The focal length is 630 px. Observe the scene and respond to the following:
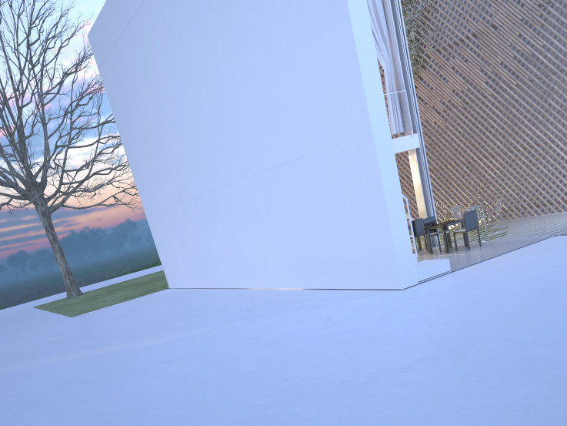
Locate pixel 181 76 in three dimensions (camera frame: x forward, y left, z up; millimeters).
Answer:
(9505, 1305, 1644)

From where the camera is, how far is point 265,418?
10.6 ft

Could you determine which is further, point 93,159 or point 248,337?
point 93,159

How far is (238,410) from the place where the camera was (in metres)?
3.49

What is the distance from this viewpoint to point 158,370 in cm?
521

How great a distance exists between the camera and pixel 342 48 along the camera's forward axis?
6.19 meters

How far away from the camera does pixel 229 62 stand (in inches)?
321

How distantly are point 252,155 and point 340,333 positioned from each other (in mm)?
3768

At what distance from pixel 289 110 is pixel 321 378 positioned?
3.98 meters

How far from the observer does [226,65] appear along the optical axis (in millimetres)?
8255

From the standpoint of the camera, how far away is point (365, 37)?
6062mm

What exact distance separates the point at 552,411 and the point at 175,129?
849 centimetres

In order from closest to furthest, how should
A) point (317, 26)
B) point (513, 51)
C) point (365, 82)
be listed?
point (365, 82)
point (317, 26)
point (513, 51)

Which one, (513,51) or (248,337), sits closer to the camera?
(248,337)

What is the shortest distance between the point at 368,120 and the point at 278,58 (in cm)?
152

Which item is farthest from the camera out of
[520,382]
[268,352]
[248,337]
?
[248,337]

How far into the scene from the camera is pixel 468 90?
10.1 m

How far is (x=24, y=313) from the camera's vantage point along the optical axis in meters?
16.3

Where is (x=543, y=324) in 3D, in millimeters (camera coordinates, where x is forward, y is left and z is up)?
(3673, -1533, -614)

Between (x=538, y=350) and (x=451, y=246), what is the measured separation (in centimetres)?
488

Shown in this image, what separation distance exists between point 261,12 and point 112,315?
537 cm

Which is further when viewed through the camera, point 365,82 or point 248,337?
point 365,82

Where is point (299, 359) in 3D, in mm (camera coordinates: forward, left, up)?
(4341, -101, -967)
